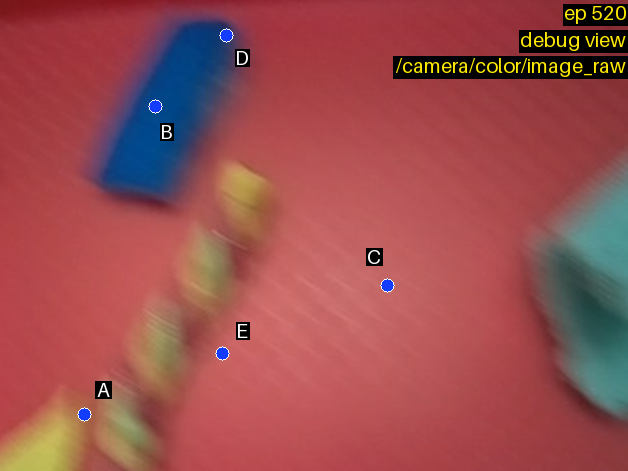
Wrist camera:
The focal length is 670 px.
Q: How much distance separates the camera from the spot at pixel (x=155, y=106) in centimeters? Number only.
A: 27.0
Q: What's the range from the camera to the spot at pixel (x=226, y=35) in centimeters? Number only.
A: 27.7
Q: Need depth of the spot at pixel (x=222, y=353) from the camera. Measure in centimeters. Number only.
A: 25.1
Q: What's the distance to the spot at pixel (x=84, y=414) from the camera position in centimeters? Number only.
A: 24.5
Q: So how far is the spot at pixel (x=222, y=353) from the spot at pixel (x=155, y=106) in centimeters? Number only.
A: 10.2
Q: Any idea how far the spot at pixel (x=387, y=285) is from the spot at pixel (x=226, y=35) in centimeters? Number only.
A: 11.8
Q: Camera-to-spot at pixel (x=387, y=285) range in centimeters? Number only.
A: 26.0
